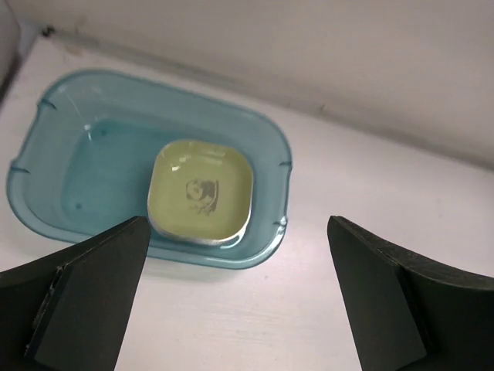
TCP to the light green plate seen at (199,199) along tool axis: 19.7 cm
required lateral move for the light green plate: left
